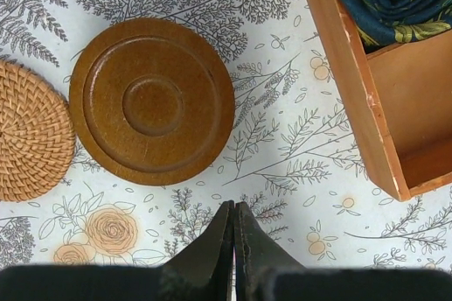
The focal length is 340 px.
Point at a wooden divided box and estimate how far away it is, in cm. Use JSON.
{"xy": [428, 102], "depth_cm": 23.5}
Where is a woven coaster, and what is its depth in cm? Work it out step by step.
Pixel: (12, 126)
Edge pixels: (14, 65), (14, 200)
Span in pixels = 200 - 65 = 135 px
Real span ≈ 9.4 cm
Depth = focal length · real span / span in pixels = 340 · 9.4 / 135 = 23.7 cm
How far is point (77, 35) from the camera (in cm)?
22.3
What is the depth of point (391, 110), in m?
0.236
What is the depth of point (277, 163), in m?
0.248
